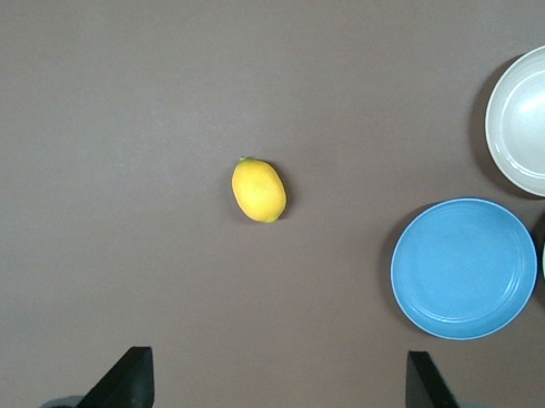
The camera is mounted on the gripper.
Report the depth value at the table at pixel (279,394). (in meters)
0.637 m
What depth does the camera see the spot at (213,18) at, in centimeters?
58.3 cm
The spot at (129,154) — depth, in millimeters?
619 mm
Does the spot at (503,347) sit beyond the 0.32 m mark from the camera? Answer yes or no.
yes
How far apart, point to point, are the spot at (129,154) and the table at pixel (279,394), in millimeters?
410 mm
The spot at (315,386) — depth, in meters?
0.629 m
